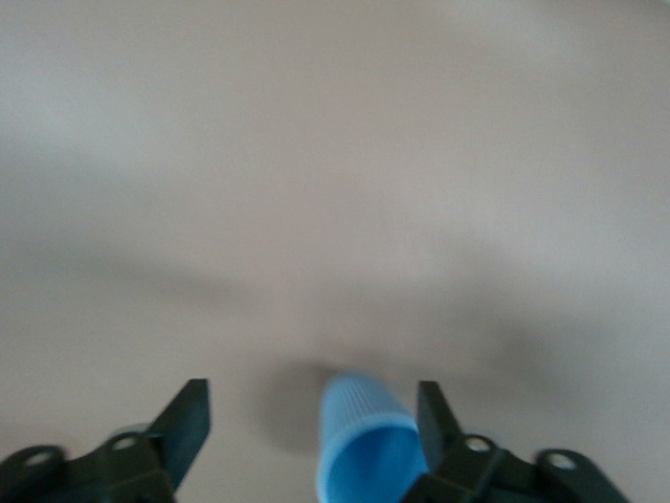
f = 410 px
Operator: Which of pixel (556, 343) and pixel (194, 230) is at the greater distance from the camera?
A. pixel (556, 343)
B. pixel (194, 230)
Robot: A
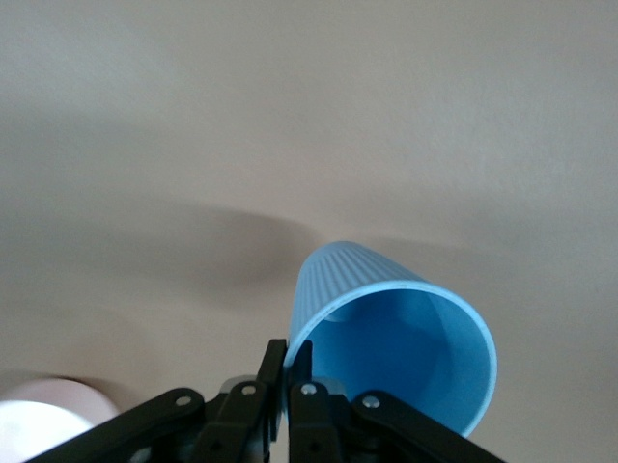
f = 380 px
Operator: Which of pixel (314, 16) and pixel (457, 226) is at the greater distance from the camera?
A. pixel (314, 16)
B. pixel (457, 226)
Robot: B
